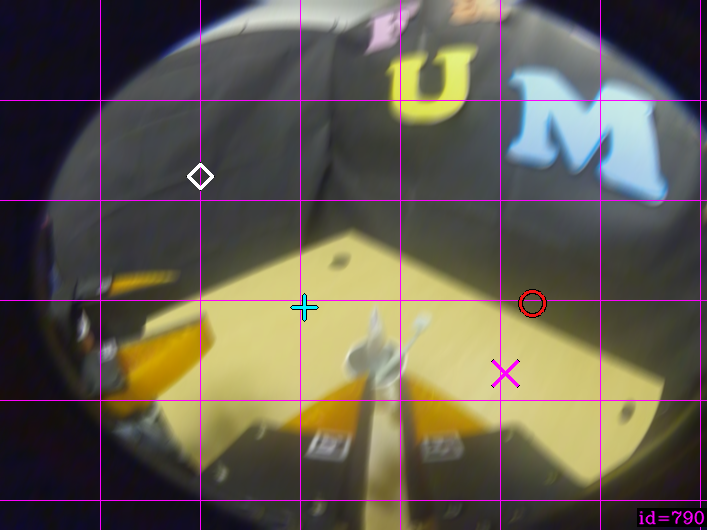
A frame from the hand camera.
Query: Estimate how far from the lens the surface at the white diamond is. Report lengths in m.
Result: About 0.78 m.
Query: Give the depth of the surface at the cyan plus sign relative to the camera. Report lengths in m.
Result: About 0.49 m.
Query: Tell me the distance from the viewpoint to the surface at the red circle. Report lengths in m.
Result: About 0.42 m.
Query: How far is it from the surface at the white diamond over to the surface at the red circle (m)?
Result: About 1.20 m.
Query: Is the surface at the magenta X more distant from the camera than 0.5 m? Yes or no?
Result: No.
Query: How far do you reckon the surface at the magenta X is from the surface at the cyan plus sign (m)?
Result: About 0.41 m.
